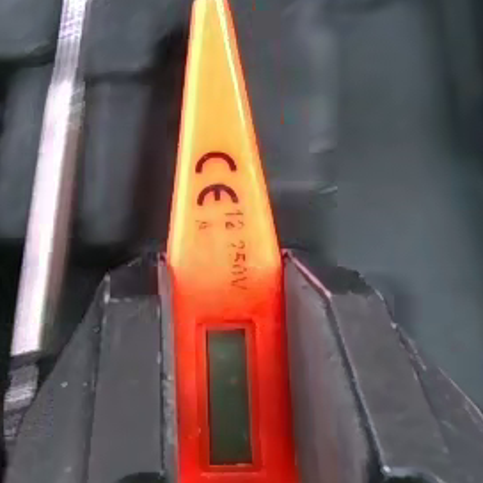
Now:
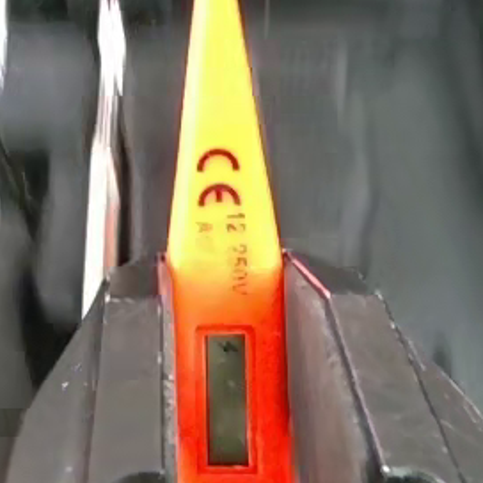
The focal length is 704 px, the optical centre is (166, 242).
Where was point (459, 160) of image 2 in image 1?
[434, 104]
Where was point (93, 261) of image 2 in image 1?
[39, 186]
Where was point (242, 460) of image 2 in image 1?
moved
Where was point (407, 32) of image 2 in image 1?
out of view
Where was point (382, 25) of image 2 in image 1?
out of view
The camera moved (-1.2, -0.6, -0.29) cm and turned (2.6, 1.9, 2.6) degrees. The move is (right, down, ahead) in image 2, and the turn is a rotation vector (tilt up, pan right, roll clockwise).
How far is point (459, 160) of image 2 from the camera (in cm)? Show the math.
Same point in image 1: (434, 104)
Lens distortion: small
With the camera's turn undone = (434, 104) rotated by (-2.6, -1.9, -2.6) degrees = (400, 127)
Shift in x = 400 - 459 = -59 px
Pixels from centre = 400 - 166 = 234 px
Depth = (focal length * move right - pixels from centre * move ahead) / shift = (704 * (-1.2) - 234 * (-0.29)) / (-59) = (-844.8 - (-67.86)) / (-59) = -776.94 / (-59) = 13.2 cm
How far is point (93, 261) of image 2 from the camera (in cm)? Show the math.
Same point in image 1: (39, 186)
Lens distortion: small
With the camera's turn undone = (39, 186) rotated by (-2.6, -1.9, -2.6) degrees = (13, 224)
Shift in x = 13 - 93 = -80 px
Pixels from centre = 13 - 166 = -153 px
Depth = (focal length * move right - pixels from centre * move ahead) / shift = (704 * (-1.2) - (-153) * (-0.29)) / (-80) = (-844.8 - 44.37) / (-80) = -889.17 / (-80) = 11.1 cm
